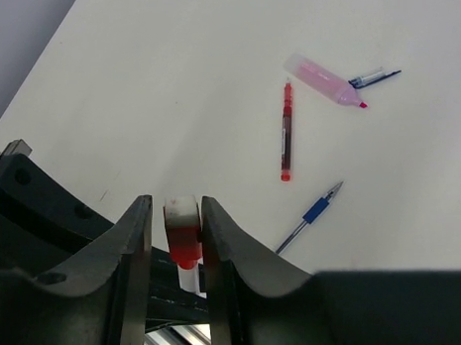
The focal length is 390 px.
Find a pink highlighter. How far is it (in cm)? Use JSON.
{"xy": [302, 67], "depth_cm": 44.3}
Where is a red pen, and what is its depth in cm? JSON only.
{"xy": [288, 109], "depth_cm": 43.7}
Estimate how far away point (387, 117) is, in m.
0.393
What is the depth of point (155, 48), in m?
0.559
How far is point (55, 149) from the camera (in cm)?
58.5
